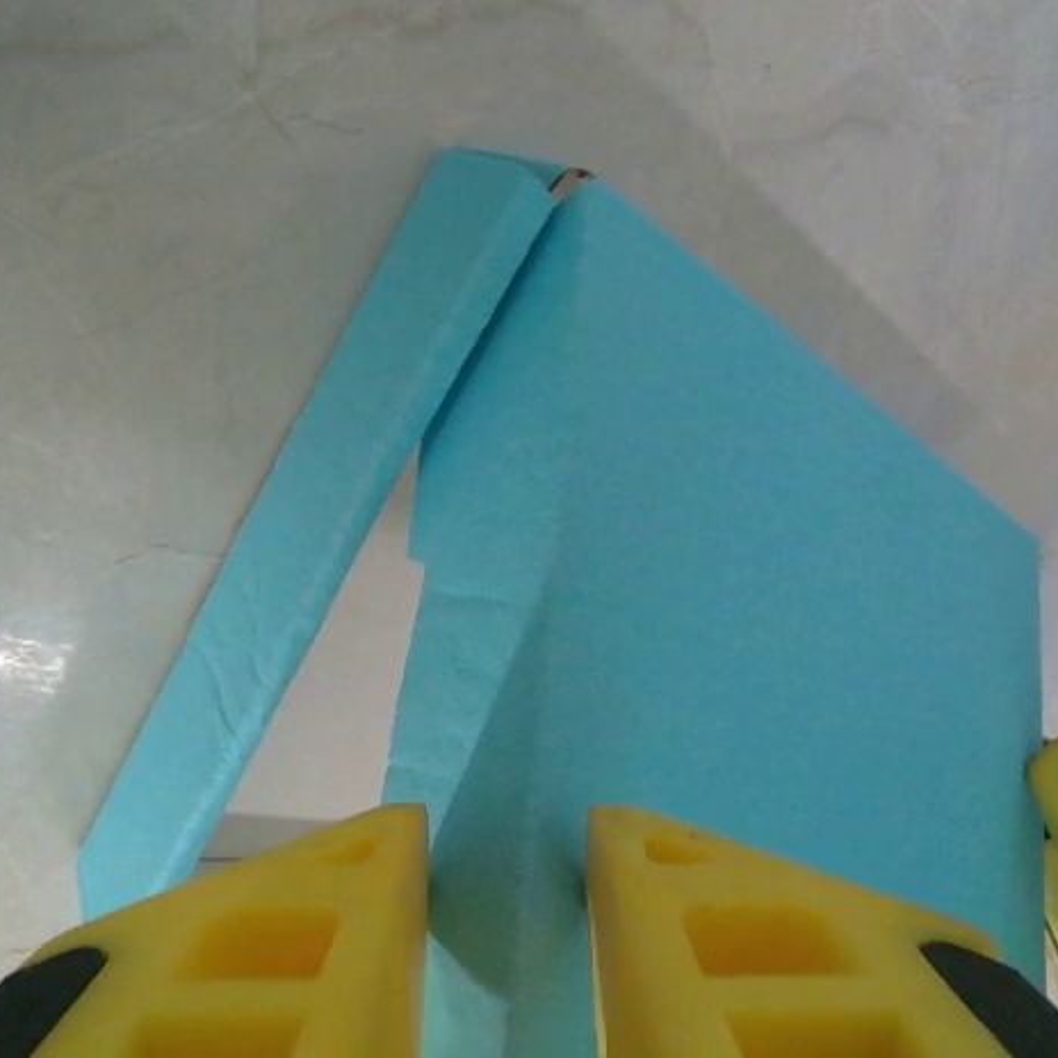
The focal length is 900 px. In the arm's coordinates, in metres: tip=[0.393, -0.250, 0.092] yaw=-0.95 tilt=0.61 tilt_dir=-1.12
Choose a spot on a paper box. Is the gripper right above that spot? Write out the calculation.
Paper box: pixel (744, 557)
Where the gripper would land: (494, 834)
Offset right in the image ≈ 0.059 m
Offset up in the image ≈ 0.001 m
Image right, in the arm's axes = (cos(yaw), sin(yaw)) = (cos(-0.95), sin(-0.95)) = (0.582, -0.813)
Image up, in the arm's axes = (-sin(yaw), cos(yaw)) = (0.813, 0.582)
Move = offset right · image right + offset up · image up = 0.059 · (0.582, -0.813) + 0.001 · (0.813, 0.582) = (0.035, -0.047) m
Goal = tip + move = (0.393, -0.250) + (0.035, -0.047) = (0.428, -0.297) m
Length of the move = √(0.035² + (-0.047)²) = 0.059 m
Lined up (within 0.02 m)? 0.059 ≥ 0.02, so no
